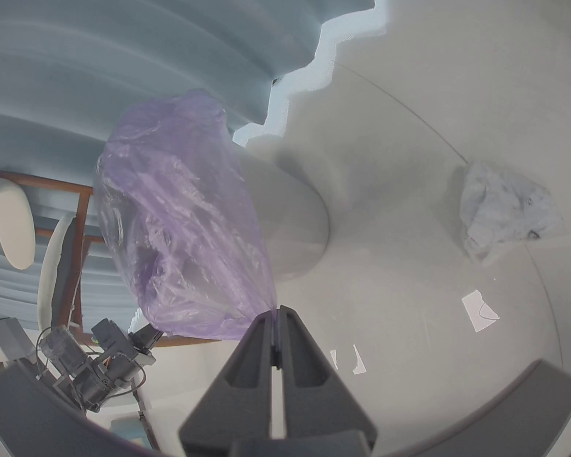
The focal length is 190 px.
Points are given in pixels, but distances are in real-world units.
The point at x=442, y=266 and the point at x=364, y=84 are 325 millimetres apart.
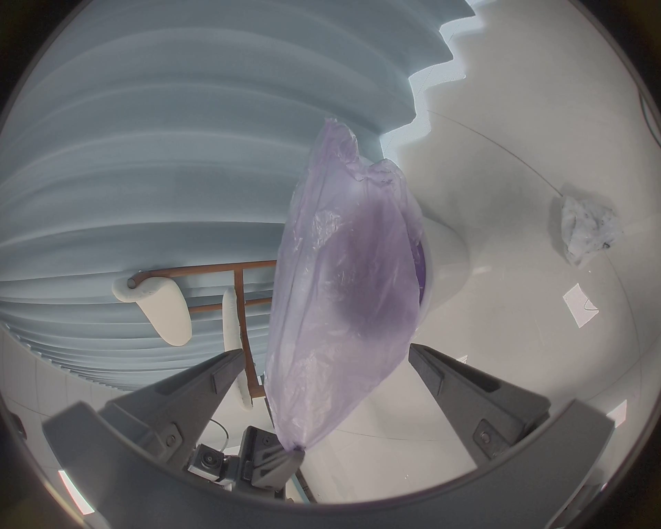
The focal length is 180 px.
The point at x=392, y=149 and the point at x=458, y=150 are 192 millimetres apart.
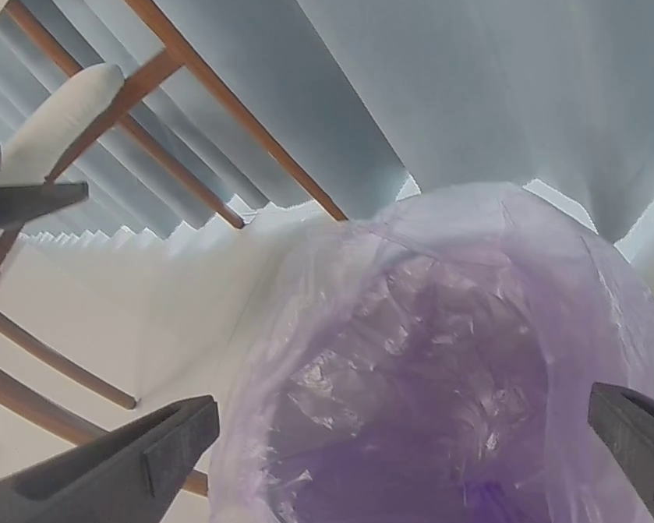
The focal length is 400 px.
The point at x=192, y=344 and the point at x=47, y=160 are 511 millimetres apart.
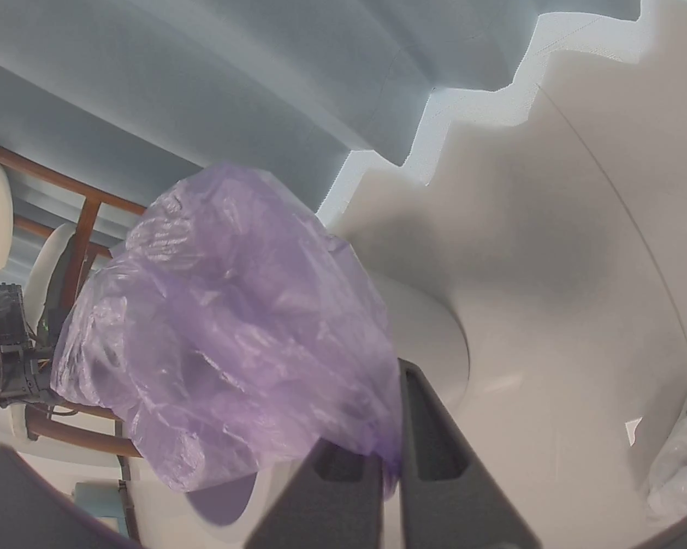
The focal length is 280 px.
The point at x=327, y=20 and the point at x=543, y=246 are 329 millimetres apart.
